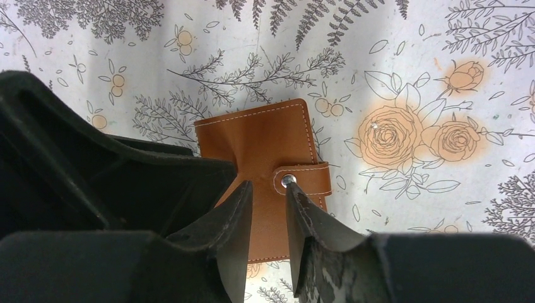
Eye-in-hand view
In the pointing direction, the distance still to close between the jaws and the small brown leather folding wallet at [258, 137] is 1.5 inches.
